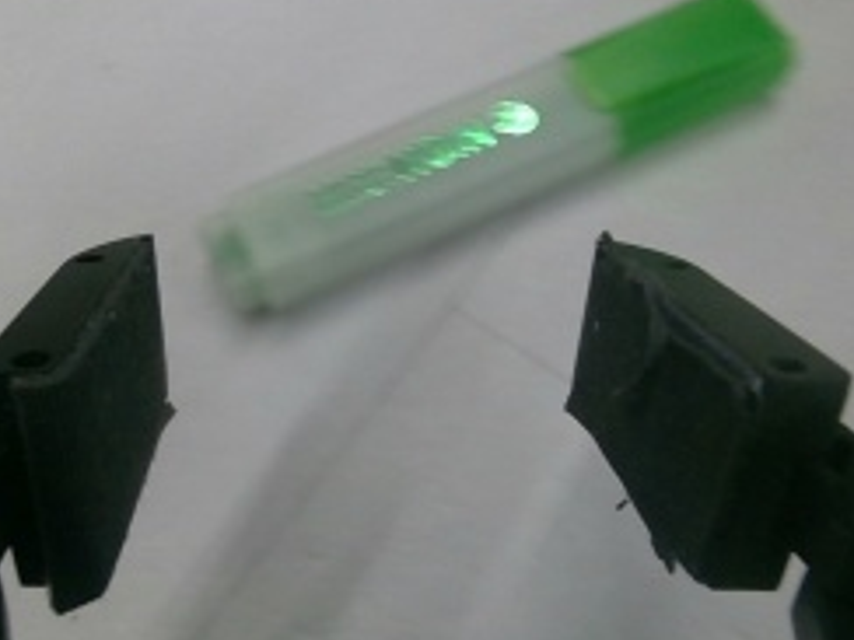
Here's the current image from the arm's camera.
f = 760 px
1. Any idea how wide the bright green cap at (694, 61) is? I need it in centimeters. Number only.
2.2
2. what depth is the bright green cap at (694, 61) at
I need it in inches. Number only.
5.7
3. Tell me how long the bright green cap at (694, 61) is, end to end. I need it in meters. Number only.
0.039
